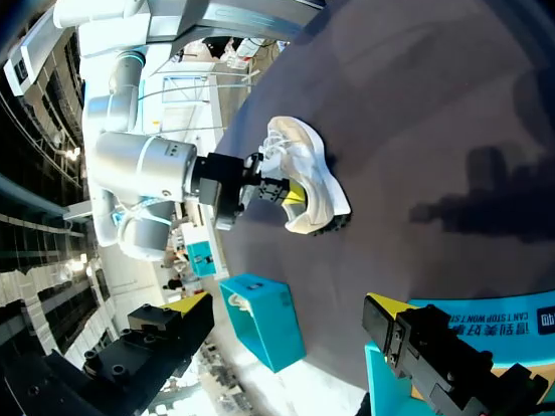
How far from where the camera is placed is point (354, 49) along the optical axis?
0.30 m

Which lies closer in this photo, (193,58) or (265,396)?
(193,58)

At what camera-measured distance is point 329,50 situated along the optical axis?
13.85 inches

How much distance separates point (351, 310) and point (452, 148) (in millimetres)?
392

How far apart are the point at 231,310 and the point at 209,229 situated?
36.72 inches

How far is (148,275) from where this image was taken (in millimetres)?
6036

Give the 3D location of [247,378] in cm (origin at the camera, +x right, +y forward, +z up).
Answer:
(-105.9, 523.8, -551.2)

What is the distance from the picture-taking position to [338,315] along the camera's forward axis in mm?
460

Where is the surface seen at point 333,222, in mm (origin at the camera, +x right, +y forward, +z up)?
(114, 423, -29)

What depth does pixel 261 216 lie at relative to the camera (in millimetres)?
709

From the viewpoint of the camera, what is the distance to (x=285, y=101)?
0.51m

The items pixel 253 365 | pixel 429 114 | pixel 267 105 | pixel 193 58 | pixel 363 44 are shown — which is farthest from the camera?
pixel 253 365

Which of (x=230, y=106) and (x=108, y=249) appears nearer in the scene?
(x=230, y=106)

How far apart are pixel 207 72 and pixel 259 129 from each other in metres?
1.96

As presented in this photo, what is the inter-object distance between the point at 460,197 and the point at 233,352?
728.4cm

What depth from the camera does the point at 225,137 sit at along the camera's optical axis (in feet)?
2.95

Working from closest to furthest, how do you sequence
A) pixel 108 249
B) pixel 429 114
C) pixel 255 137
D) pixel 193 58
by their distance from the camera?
pixel 429 114, pixel 255 137, pixel 193 58, pixel 108 249

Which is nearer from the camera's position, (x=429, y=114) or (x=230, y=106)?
(x=429, y=114)

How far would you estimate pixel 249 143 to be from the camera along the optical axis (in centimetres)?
70.7

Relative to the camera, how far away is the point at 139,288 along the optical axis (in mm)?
5796

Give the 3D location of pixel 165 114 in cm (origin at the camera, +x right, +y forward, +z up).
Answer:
(-217.5, 340.8, 182.2)

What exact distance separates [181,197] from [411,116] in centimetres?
37.4

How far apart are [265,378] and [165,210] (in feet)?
17.05
